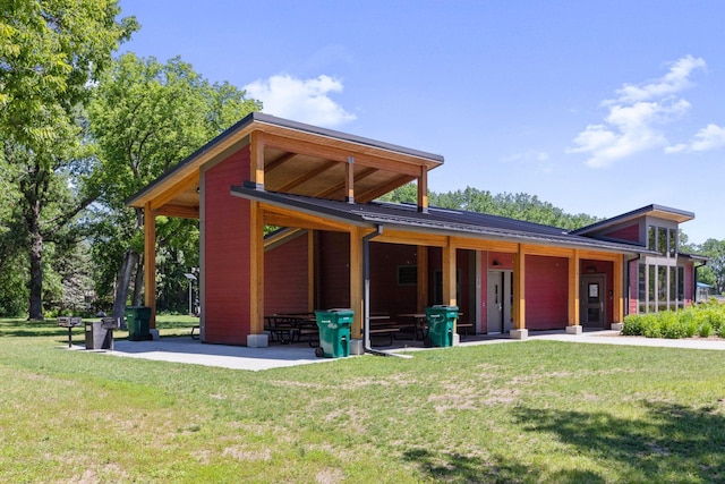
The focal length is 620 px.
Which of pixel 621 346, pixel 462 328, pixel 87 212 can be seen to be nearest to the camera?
pixel 621 346

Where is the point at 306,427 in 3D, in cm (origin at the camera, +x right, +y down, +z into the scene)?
(-60, 198, 659)

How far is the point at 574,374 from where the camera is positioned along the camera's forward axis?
998 centimetres

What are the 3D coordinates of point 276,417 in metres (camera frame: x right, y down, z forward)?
(-0.97, 2.00, 7.05)

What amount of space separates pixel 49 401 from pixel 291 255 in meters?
13.8

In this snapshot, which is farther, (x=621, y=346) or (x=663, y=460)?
(x=621, y=346)

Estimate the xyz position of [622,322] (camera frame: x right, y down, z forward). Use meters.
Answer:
(8.80, 2.72, 20.95)

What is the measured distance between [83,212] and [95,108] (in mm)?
20030

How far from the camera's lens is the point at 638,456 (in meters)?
5.45

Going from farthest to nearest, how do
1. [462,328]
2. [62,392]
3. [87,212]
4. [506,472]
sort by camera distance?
1. [87,212]
2. [462,328]
3. [62,392]
4. [506,472]

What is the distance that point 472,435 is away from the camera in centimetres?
616

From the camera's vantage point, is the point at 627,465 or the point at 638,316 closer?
the point at 627,465

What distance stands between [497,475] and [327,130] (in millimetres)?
11974

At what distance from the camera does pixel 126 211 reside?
96.7ft

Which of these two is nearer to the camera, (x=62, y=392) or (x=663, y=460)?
(x=663, y=460)

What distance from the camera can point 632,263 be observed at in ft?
72.7

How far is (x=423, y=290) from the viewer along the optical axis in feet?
61.8

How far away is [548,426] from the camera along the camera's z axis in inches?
254

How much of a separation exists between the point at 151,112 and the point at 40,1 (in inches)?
459

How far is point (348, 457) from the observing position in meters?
5.57

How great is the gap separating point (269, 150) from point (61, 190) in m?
25.0

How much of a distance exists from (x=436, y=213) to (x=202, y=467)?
53.3 feet

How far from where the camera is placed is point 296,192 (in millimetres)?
19312
